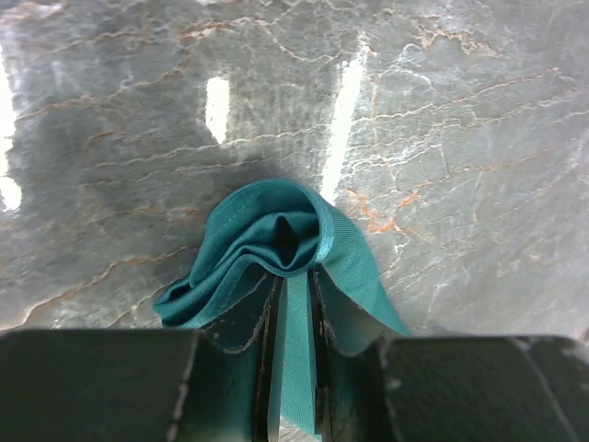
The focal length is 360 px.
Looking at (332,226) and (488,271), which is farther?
(488,271)

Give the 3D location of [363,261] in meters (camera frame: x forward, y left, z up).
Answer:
(0.178, -0.031, -0.019)

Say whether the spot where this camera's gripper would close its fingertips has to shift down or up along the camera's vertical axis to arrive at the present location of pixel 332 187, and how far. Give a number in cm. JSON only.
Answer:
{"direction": "up", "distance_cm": 3.3}

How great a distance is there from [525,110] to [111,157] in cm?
19.0

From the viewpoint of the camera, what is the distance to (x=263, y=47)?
0.358ft

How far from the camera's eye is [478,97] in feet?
0.532

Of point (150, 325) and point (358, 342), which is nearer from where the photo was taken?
point (358, 342)

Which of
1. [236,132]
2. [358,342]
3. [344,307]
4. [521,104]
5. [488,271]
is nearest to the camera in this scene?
[358,342]

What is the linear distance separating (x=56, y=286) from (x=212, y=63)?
0.087 metres

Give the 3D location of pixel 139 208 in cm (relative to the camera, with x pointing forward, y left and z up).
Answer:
(11.6, 5.2, 0.5)

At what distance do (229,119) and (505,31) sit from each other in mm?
124

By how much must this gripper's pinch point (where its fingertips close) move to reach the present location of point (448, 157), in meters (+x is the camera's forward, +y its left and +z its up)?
(0.024, -0.073, 0.050)

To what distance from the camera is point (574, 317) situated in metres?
0.408

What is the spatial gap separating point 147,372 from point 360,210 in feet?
0.455

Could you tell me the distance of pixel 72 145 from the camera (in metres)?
0.099

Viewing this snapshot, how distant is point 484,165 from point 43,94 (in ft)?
0.624

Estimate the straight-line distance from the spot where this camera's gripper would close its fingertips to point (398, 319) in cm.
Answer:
10.7

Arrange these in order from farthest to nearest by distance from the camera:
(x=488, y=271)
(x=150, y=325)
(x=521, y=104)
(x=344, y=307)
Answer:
1. (x=488, y=271)
2. (x=521, y=104)
3. (x=150, y=325)
4. (x=344, y=307)

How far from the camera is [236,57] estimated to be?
0.351 feet

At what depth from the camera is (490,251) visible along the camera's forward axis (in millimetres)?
239

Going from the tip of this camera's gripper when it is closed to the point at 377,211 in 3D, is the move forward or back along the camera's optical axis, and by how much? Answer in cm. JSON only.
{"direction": "forward", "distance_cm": 1.9}

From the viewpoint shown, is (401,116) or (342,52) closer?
(342,52)

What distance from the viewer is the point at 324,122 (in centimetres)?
13.2

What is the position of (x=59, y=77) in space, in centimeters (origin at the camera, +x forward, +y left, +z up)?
(9.0, 6.1, 3.6)

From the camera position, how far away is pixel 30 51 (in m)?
0.085

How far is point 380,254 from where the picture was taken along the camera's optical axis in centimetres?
18.5
